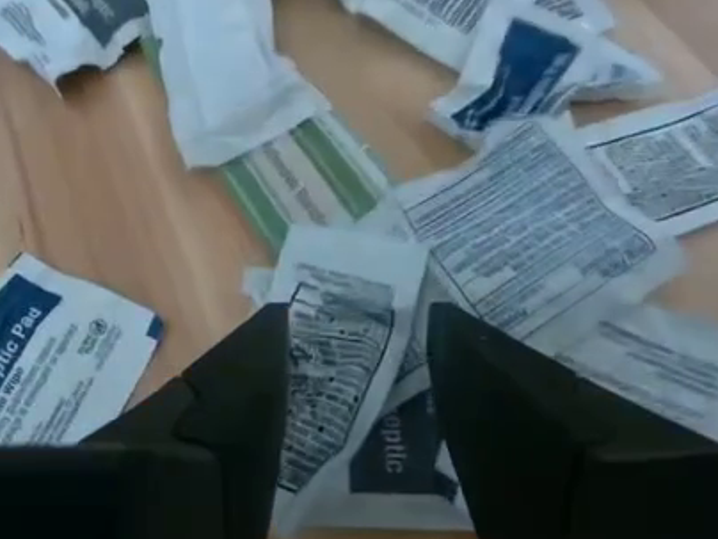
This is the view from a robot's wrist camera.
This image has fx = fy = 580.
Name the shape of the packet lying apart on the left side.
Flat and rectangular
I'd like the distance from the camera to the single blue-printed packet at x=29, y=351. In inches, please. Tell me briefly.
5.2 inches, roughly.
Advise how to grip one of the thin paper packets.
Pinch it gently by an edge so it doesn't tear or drag the others along.
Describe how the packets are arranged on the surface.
They are scattered loosely, with some overlapping each other.
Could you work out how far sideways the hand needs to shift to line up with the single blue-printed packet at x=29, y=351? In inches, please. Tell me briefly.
Close to 3.0 inches to the left.
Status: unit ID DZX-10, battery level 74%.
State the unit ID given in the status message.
DZX-10
